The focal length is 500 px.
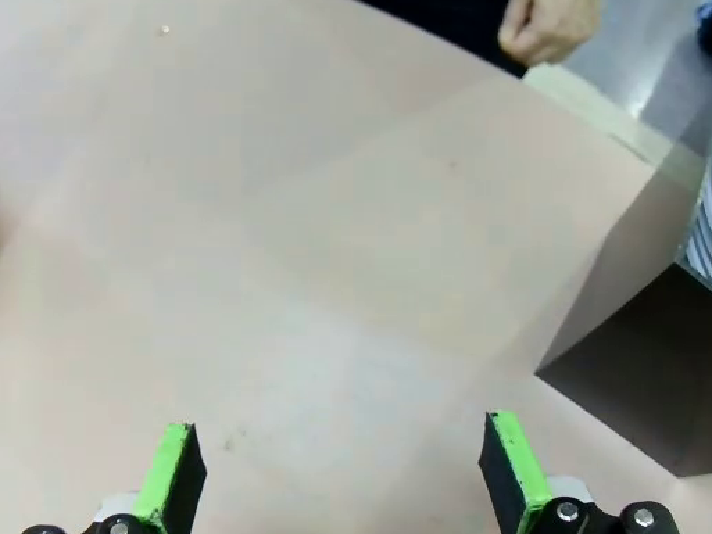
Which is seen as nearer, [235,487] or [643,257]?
[643,257]

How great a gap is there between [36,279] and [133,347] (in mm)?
91

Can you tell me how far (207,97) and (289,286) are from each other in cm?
15.9

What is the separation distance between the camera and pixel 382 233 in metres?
0.287

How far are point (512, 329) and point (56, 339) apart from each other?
0.263 meters

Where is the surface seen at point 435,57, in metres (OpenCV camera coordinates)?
(0.058, -0.153, 0.346)

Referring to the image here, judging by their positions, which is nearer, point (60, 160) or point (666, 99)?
point (60, 160)

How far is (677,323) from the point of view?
0.142 meters

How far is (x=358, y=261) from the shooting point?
0.280 meters

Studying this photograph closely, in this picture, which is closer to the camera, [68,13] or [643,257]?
[643,257]

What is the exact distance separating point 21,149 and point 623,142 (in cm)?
155.5

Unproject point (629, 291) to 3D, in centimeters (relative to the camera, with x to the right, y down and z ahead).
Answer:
(9.6, 0.7, 15.9)

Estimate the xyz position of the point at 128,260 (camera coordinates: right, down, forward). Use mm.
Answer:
(-136, -6, 283)

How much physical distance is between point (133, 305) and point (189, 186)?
0.083m

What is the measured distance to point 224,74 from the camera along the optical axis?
0.343 meters

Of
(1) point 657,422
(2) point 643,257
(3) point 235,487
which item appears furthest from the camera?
(3) point 235,487

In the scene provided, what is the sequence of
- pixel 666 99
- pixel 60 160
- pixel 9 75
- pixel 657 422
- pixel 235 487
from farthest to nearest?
pixel 666 99 → pixel 9 75 → pixel 60 160 → pixel 235 487 → pixel 657 422

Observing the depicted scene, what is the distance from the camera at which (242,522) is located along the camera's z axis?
8.80 inches

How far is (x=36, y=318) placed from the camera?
268mm

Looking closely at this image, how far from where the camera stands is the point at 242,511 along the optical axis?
0.226 meters

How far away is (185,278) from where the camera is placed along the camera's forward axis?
0.277 meters

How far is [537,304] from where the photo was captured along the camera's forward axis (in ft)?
0.880

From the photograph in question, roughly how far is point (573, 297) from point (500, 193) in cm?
7.6
